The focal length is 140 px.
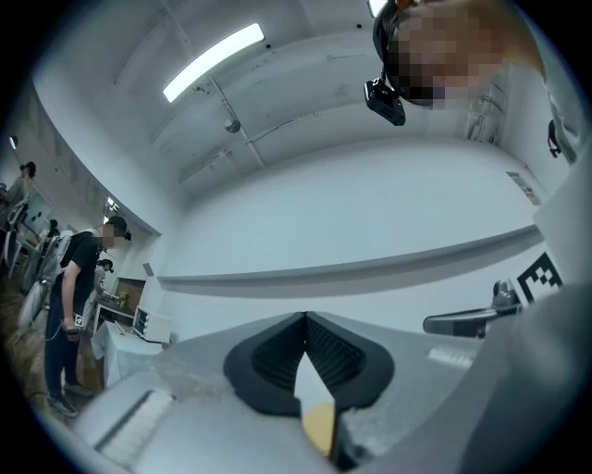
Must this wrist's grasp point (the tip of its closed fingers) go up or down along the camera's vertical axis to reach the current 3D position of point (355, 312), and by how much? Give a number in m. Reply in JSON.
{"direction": "down", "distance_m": 0.365}

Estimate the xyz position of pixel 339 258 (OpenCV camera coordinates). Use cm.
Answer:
(22.6, 11.1, 75.1)

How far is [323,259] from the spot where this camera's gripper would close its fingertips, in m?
0.688

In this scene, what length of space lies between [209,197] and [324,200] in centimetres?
186.5

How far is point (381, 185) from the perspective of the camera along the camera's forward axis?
0.932 meters

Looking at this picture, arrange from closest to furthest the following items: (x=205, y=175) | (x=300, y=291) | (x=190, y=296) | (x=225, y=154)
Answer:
(x=300, y=291) < (x=190, y=296) < (x=225, y=154) < (x=205, y=175)

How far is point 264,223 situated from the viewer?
112.8cm

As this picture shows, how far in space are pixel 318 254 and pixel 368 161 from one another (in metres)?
1.031

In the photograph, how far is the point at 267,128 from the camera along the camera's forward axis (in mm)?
1420

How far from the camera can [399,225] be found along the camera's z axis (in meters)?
0.727

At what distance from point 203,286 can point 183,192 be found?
1910mm

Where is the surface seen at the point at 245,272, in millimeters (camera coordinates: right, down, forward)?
(-369, 235, 914)

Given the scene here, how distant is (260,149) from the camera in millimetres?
1566

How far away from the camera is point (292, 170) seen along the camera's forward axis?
145.1cm

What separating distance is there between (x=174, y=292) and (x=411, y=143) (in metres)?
3.291

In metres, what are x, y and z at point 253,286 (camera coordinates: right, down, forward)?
(-0.348, 0.370, 1.019)

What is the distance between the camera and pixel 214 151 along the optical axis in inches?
67.51

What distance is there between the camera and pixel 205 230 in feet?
4.700

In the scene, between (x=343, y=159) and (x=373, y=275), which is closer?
(x=373, y=275)

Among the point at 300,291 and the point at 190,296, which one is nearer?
the point at 300,291

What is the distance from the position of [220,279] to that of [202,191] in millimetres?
1891

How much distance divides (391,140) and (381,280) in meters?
1.585

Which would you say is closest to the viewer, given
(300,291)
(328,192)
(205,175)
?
(300,291)

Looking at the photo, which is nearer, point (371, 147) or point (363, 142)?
point (371, 147)

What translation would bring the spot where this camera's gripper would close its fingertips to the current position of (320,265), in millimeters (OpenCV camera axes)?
(112, 95, 655)

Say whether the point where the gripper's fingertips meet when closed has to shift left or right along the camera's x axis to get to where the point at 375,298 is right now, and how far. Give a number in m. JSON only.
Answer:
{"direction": "right", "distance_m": 0.426}

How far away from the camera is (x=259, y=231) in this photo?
3.577 ft
